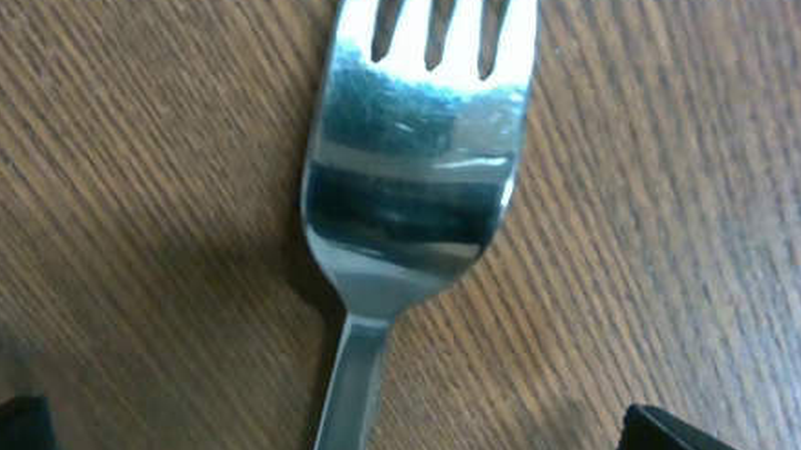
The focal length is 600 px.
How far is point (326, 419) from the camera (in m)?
0.108
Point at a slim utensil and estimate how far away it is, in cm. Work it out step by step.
Pixel: (412, 161)
Opposite edges: (301, 191), (493, 229)
Size in the image = √((493 - 301)² + (229 - 191)²) = 196 px
Real size ≈ 2.8 cm
Depth = focal length × real size / size in the image = 600 × 2.8 / 196 = 8.6 cm
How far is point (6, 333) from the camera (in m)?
0.106
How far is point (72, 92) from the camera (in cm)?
9.0
